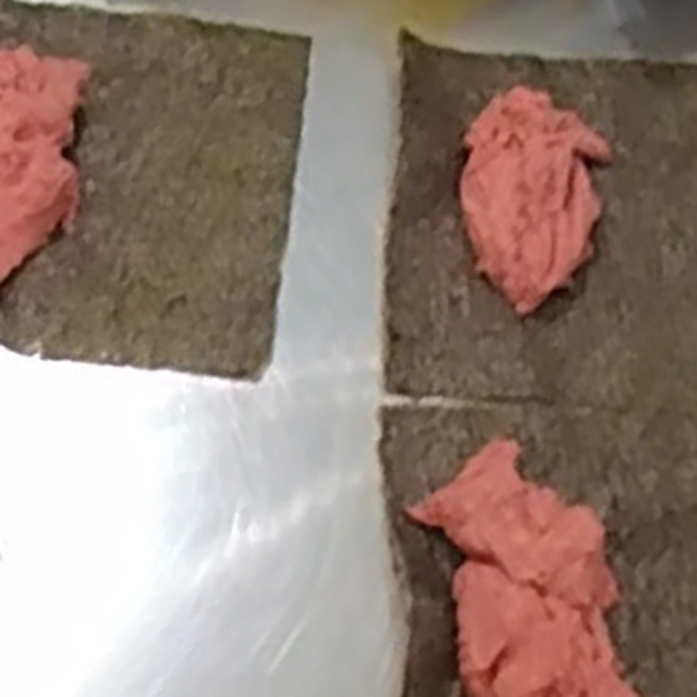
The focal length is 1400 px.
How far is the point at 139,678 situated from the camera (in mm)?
504

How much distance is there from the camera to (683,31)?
0.724 m

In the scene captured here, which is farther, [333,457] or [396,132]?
[396,132]

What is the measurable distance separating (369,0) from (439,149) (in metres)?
0.116

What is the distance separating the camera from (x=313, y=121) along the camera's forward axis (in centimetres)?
65.0

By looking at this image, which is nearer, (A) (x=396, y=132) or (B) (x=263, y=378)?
(B) (x=263, y=378)

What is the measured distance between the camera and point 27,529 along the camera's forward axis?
530 millimetres

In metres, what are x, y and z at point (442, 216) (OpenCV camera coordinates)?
(0.042, -0.059, 0.622)

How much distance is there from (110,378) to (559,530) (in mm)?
189

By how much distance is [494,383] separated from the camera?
0.580m

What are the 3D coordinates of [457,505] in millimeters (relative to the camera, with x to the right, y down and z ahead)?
(40, 58, 530)

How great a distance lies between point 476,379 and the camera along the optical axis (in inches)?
22.81

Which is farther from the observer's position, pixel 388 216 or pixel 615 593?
pixel 388 216

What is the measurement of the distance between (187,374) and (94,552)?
0.270 feet

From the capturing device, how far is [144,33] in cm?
66.3

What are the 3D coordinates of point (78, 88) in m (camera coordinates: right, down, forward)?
(-0.125, -0.120, 0.635)

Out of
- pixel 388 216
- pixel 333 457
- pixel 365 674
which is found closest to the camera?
pixel 365 674

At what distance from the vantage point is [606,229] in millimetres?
628

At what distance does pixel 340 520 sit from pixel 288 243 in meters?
0.131

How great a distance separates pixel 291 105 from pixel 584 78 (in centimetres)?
14.4

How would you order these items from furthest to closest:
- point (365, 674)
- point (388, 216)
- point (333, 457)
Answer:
point (388, 216) > point (333, 457) > point (365, 674)

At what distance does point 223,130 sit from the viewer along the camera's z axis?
639 millimetres

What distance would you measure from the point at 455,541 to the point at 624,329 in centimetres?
13.5
